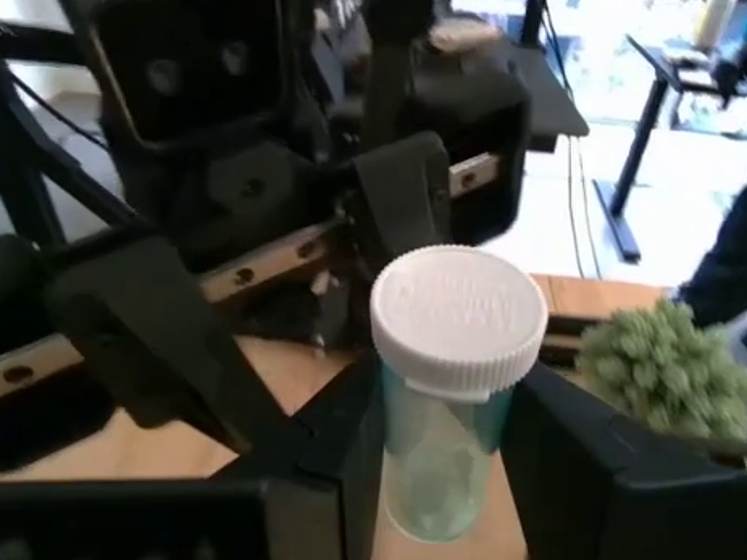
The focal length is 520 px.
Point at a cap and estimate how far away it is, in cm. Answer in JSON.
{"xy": [457, 304], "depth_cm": 8.4}
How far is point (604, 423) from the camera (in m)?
0.072
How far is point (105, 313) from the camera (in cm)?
11.1
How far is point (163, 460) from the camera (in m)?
0.484
